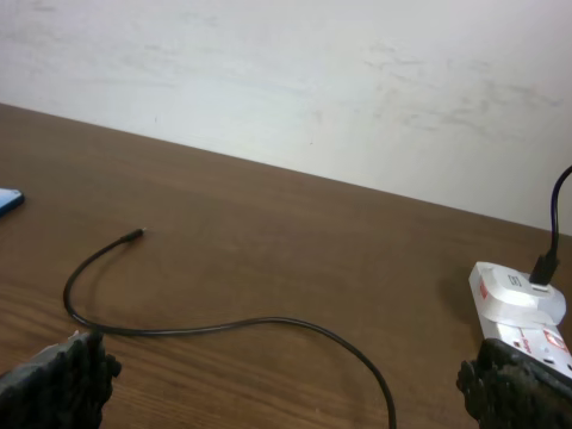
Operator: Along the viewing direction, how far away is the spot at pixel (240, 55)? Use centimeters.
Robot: 57.5 cm
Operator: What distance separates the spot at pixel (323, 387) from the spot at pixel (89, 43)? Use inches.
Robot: 24.5 in
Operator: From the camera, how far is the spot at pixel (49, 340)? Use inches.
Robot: 11.5 in
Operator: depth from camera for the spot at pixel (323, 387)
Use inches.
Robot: 11.4 in
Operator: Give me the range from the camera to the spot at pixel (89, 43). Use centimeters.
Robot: 61.7 cm
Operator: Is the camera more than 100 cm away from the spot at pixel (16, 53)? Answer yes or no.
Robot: no
